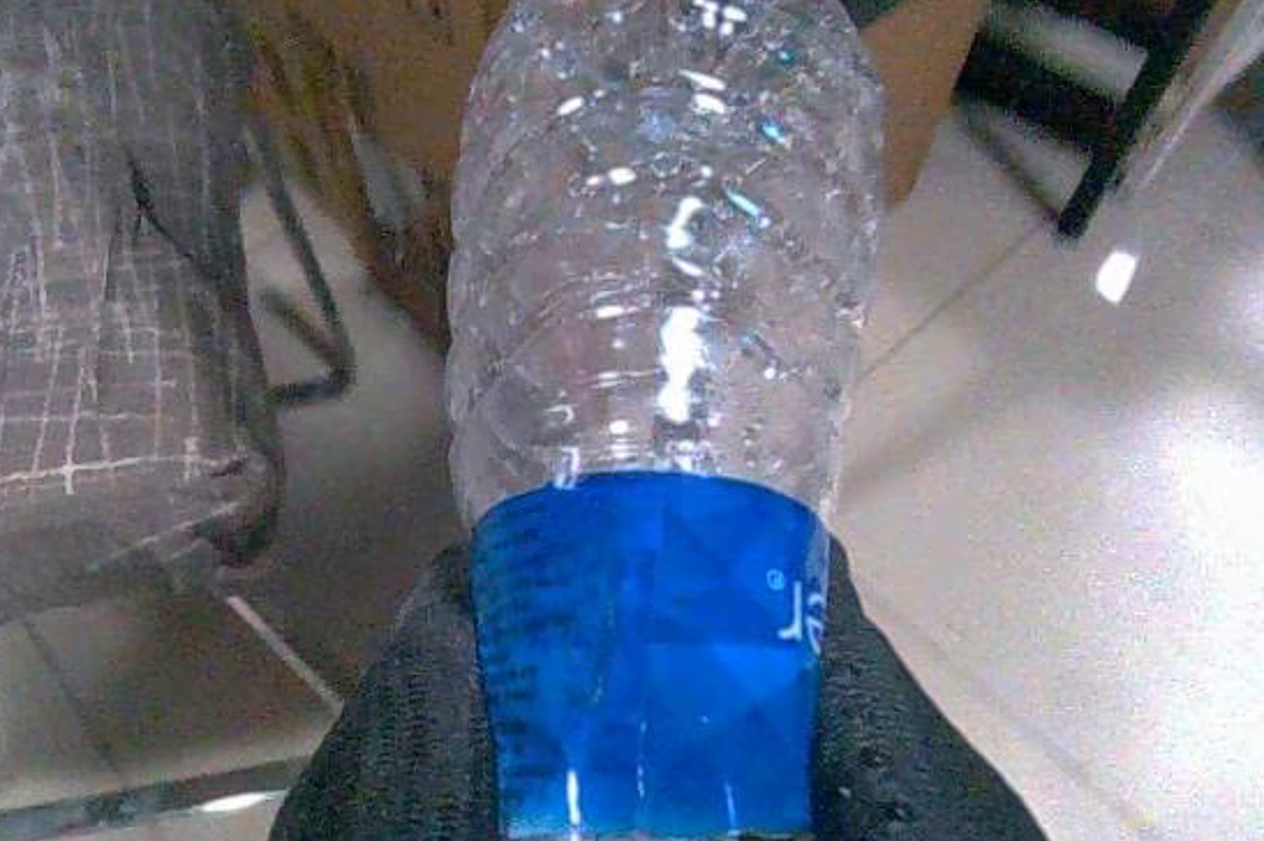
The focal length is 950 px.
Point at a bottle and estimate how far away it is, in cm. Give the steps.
Pixel: (666, 183)
Endpoints: (464, 505), (821, 522)
Span in pixels = sqrt((821 - 464)**2 + (522 - 505)**2) = 357 px
Actual span ~ 2.9 cm
Depth = focal length * actual span / span in pixels = 950 * 2.9 / 357 = 7.7 cm
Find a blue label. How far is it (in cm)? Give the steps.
Pixel: (650, 604)
Endpoints: (650, 474), (650, 832)
Span in pixels = 832 - 474 = 358 px
Actual span ~ 2.6 cm
Depth = focal length * actual span / span in pixels = 950 * 2.6 / 358 = 6.9 cm
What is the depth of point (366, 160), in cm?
71.5
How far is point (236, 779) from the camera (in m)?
0.678
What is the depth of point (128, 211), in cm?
41.2
